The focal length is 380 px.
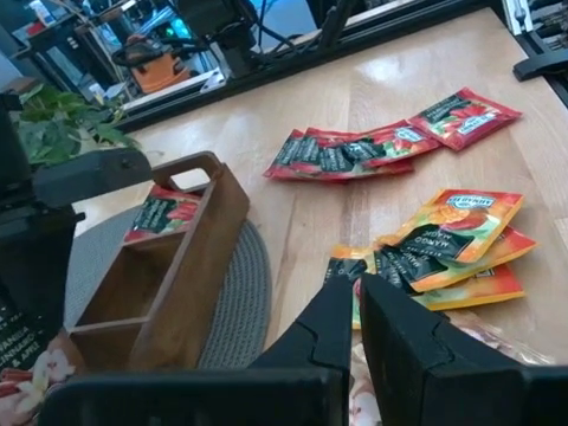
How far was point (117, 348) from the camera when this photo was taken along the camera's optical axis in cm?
25.7

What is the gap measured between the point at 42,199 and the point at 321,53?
0.465m

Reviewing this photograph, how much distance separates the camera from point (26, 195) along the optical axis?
0.714ft

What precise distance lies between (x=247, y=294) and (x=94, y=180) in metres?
0.137

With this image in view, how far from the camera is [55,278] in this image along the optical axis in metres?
0.235

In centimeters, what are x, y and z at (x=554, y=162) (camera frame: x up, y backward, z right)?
(3.5, -25.1, 18.8)

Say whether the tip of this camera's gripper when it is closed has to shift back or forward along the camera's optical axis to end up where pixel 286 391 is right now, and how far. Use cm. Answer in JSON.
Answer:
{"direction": "back", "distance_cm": 7.3}

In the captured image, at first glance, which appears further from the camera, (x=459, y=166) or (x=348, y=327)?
(x=459, y=166)

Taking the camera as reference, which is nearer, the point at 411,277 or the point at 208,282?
the point at 411,277

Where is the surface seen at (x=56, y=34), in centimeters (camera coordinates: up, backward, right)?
(184.0, -415.1, -234.6)

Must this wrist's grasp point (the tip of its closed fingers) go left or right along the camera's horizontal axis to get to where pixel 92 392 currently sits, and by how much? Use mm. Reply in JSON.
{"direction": "left", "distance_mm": 37}

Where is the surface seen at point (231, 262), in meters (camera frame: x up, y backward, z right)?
(-0.041, -0.320, -0.043)

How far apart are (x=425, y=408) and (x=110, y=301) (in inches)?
11.05

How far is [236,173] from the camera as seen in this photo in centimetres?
43.3

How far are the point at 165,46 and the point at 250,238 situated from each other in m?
3.846

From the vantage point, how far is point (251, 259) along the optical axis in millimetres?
313

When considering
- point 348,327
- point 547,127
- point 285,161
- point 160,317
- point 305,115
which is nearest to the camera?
point 348,327

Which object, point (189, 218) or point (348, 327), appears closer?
point (348, 327)

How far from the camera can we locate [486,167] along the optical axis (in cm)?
27.5

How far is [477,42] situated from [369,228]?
0.295 metres

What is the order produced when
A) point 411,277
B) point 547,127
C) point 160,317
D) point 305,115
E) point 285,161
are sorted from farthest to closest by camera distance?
point 305,115
point 285,161
point 547,127
point 160,317
point 411,277

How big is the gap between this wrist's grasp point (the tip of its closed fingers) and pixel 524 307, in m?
0.138

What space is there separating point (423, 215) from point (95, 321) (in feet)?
0.789

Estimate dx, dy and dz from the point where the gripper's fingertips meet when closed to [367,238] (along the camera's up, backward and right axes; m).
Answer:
(0.002, -0.167, 0.042)

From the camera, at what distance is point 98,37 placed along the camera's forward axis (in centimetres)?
428.7

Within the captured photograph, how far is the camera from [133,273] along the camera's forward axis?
31.6 cm

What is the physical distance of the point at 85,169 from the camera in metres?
0.191
